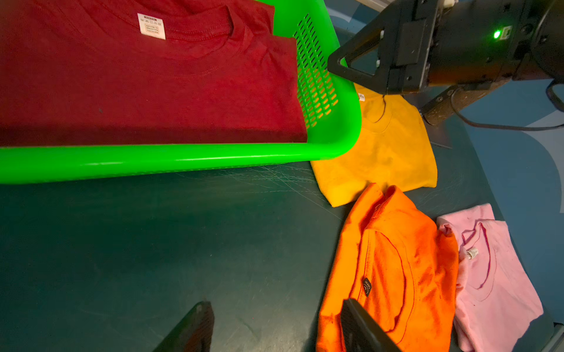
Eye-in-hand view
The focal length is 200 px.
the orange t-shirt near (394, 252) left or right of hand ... right
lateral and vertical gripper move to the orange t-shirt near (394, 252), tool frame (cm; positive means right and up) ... (+17.3, -13.3)
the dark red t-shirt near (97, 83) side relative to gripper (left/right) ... left
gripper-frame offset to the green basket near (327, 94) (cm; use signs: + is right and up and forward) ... (+5.9, +6.9, +19.8)
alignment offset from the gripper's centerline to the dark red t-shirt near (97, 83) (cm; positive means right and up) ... (-18.1, +8.2)
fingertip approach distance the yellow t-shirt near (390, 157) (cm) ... 27.0
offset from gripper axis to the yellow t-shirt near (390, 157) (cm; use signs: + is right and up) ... (+19.8, -3.2)
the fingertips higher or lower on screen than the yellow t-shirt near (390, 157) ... lower
